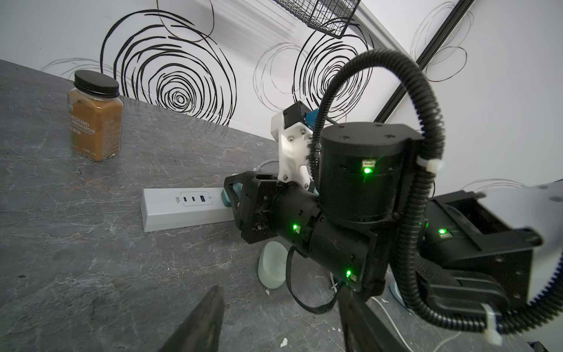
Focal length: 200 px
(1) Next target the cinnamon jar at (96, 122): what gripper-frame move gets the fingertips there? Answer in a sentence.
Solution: It's 0.238 m to the left, 0.034 m up and 0.196 m forward.
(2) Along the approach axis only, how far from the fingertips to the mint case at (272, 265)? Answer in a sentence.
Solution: I'd say 0.124 m.
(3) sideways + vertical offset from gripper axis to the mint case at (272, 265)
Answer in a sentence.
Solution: To center the mint case at (272, 265) on the tool axis, the gripper moves 0.010 m to the left and 0.128 m down.
